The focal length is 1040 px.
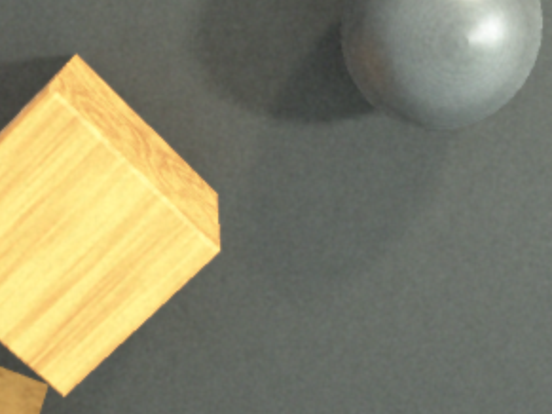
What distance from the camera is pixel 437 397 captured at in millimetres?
279

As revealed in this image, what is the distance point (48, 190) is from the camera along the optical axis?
0.21 metres

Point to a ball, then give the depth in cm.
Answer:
[441, 27], 21.0 cm

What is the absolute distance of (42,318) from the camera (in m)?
0.21

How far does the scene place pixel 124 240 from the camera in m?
0.21

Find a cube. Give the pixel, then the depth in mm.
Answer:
(67, 228), 210 mm
